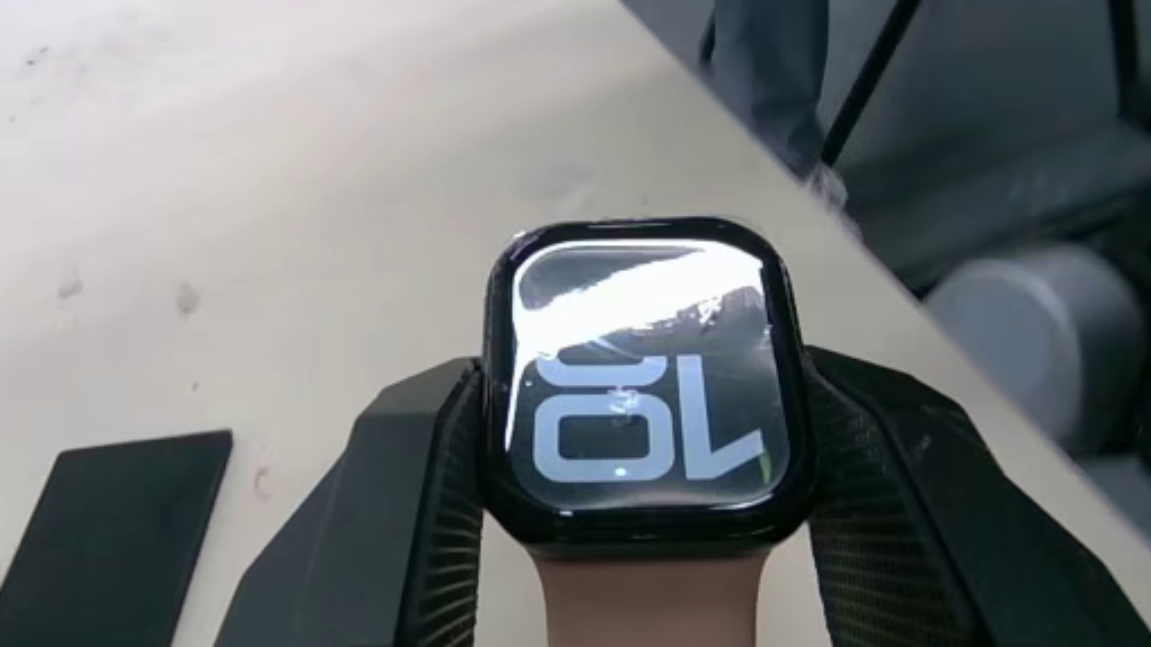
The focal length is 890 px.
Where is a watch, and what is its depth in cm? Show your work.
Pixel: (648, 474)
Edges: (504, 527), (797, 527)
Size in the image = 797 - 504 = 293 px
Real size ≈ 2.7 cm
Depth = focal length × real size / size in the image = 890 × 2.7 / 293 = 8.2 cm
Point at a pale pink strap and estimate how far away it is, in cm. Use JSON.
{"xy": [653, 639], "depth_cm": 9.0}
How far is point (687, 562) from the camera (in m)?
0.087
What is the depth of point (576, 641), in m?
0.091
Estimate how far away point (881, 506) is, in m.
0.075
